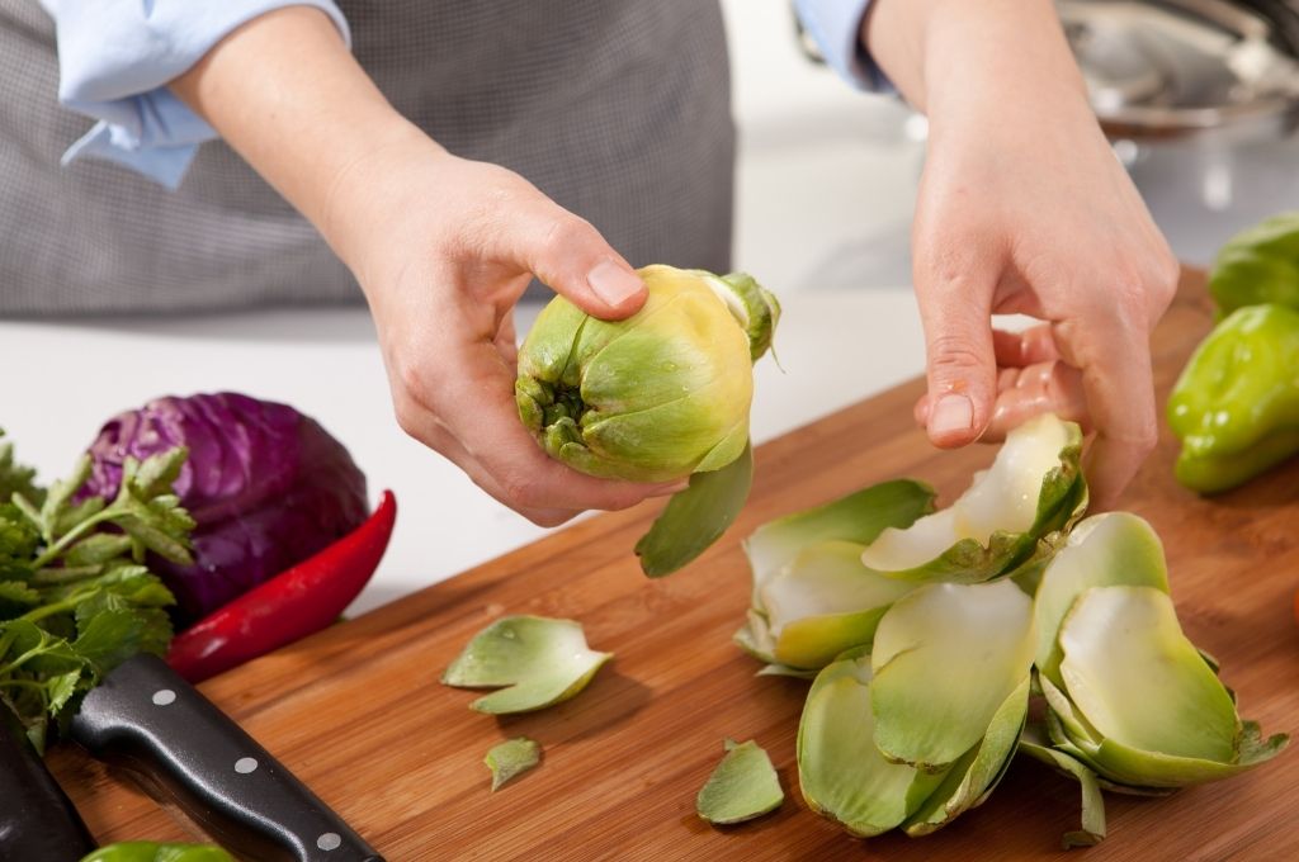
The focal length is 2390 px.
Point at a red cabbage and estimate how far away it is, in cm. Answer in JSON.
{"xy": [237, 488], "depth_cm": 84.5}
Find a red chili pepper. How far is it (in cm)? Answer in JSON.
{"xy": [286, 602], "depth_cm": 83.3}
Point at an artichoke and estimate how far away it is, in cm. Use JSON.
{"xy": [655, 398], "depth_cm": 70.0}
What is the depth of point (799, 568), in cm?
78.5
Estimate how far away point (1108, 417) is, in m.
0.796
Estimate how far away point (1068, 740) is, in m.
0.729
